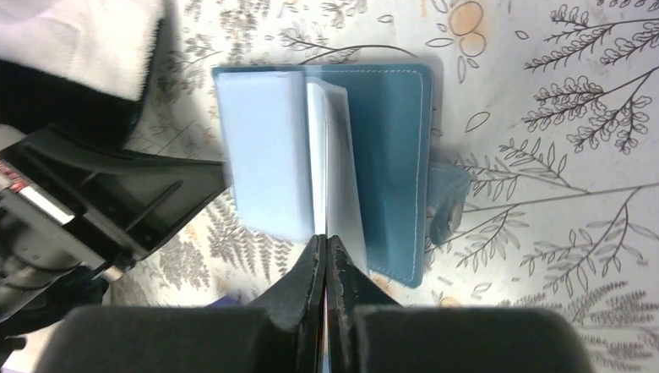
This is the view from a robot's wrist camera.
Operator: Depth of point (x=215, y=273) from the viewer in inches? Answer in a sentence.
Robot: The camera sees point (x=215, y=273) at a depth of 13.4 inches.
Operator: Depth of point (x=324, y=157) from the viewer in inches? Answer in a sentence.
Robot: The camera sees point (x=324, y=157) at a depth of 7.5 inches.
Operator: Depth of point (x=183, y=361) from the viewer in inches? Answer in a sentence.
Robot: The camera sees point (x=183, y=361) at a depth of 1.2 inches.
